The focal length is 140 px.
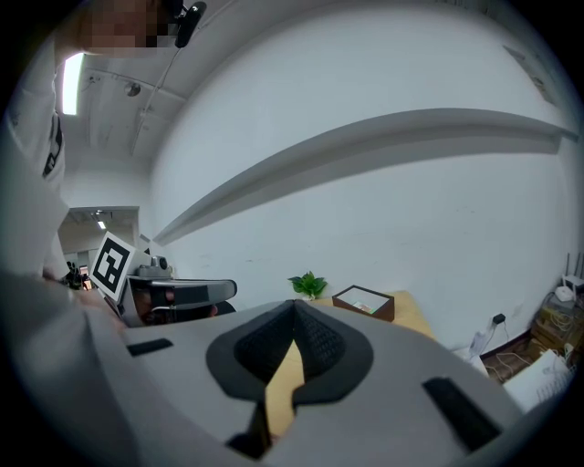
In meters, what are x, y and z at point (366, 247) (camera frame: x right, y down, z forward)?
(0.356, 0.069, 0.628)

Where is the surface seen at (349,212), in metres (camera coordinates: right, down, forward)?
(0.276, -0.103, 0.656)

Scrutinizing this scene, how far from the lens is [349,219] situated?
658 mm

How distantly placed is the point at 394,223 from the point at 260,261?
83.1cm

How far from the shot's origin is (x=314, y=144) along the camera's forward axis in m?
0.598

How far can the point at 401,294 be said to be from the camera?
0.535 m

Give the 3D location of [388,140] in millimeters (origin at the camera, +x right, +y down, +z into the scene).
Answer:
(476, -472, 533)

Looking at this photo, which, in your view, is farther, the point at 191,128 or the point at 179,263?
the point at 179,263

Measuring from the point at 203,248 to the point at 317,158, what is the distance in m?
1.353

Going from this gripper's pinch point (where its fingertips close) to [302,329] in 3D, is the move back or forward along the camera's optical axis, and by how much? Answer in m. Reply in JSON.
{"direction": "back", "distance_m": 0.018}

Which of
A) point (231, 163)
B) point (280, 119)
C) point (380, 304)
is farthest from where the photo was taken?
point (231, 163)

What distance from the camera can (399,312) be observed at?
0.425m

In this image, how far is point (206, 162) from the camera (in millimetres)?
902

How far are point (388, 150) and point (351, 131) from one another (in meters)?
0.211

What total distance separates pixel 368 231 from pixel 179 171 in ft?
6.014

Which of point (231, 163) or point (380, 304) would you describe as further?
point (231, 163)

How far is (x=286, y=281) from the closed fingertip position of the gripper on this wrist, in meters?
0.779

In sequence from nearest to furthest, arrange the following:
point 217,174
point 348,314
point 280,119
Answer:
point 348,314 < point 280,119 < point 217,174

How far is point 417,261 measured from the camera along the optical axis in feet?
1.701

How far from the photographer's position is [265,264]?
3.002ft

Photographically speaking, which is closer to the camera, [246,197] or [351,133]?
[351,133]

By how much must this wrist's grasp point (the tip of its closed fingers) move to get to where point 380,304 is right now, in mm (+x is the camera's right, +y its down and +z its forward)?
(337, 217, 336)

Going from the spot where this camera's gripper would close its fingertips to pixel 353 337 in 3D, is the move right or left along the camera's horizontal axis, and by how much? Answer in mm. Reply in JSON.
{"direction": "right", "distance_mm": 37}

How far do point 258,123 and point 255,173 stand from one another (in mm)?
302

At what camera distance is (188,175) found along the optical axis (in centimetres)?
105.4

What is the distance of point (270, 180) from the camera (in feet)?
2.787

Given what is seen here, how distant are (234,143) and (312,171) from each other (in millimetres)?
530
